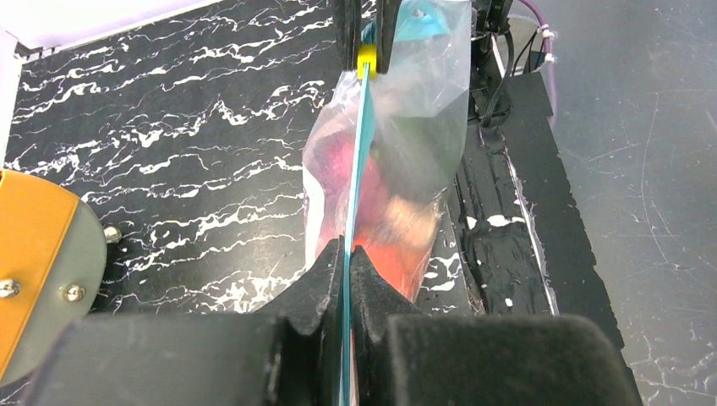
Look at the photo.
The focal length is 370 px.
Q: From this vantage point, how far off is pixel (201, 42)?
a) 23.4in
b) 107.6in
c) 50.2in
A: a
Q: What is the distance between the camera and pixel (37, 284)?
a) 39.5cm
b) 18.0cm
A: a
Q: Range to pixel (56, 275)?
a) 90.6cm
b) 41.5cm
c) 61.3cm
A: b
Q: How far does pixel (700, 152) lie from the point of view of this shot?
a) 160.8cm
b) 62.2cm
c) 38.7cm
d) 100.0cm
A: c
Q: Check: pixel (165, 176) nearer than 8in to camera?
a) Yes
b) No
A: b
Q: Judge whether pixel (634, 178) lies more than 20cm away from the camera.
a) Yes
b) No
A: a
